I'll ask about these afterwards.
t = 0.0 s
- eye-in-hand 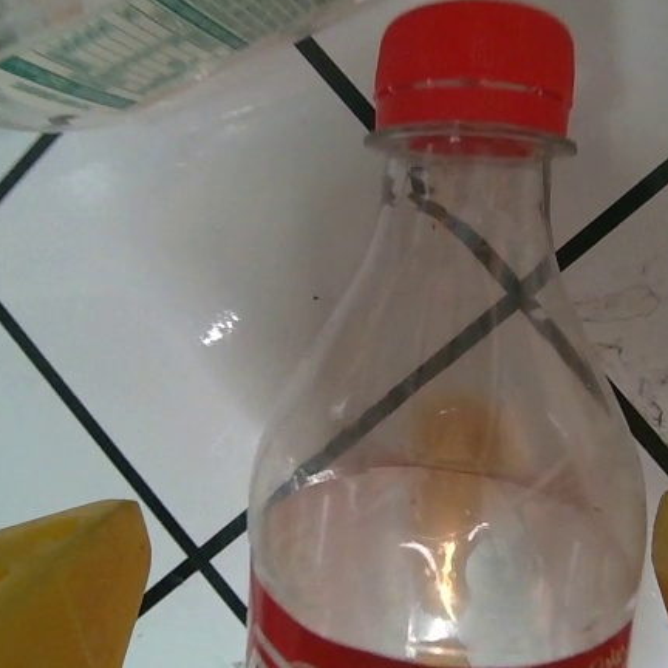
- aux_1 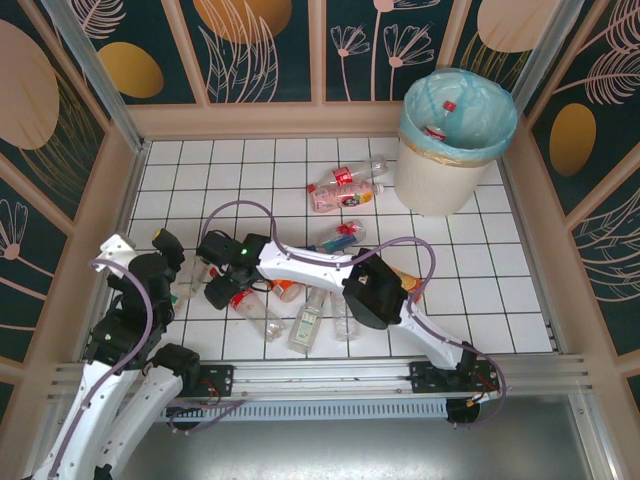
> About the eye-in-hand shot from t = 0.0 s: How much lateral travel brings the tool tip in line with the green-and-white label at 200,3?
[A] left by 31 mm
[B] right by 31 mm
[A]
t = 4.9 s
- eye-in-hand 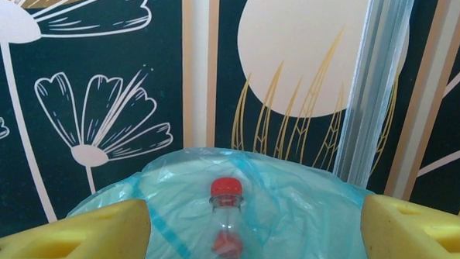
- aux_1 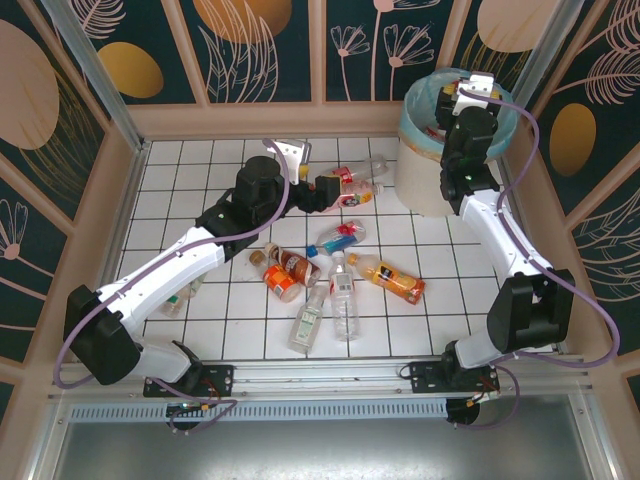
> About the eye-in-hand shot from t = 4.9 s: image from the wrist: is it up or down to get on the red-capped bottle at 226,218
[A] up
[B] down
[B]
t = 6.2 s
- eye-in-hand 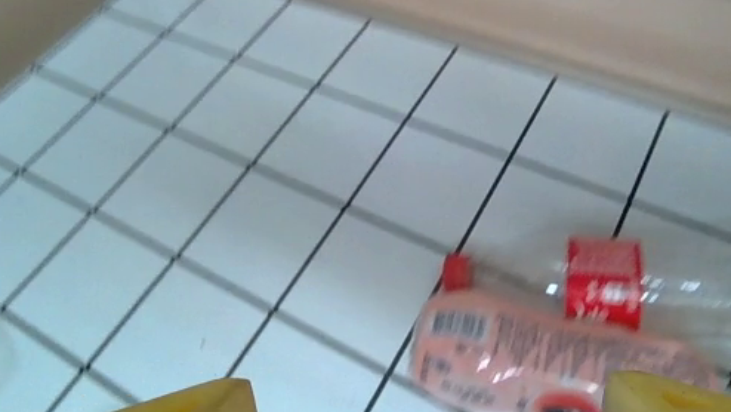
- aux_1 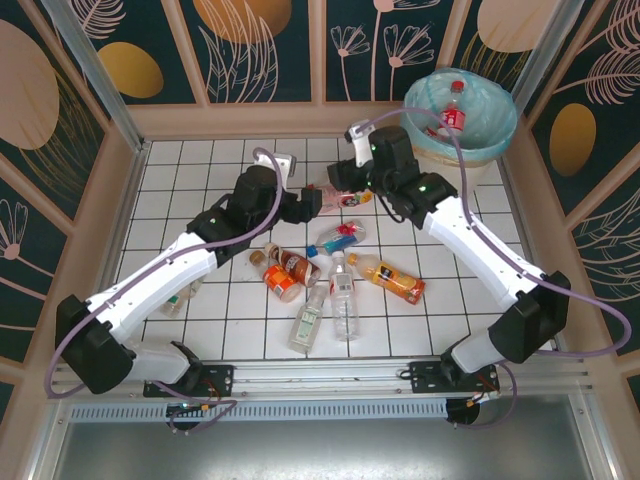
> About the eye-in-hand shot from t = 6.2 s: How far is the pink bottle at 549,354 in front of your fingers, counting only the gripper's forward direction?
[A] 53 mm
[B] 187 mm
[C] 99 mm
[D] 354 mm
[B]
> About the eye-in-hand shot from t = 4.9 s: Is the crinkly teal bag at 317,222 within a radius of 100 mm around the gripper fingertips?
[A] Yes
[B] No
[B]
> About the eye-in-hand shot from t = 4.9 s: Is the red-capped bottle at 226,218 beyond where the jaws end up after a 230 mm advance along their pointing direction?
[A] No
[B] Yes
[A]
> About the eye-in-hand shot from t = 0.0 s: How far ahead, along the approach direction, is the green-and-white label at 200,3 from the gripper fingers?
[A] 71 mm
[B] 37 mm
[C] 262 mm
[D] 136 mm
[B]
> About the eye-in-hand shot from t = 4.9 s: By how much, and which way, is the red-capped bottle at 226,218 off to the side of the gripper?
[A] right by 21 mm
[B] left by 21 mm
[B]
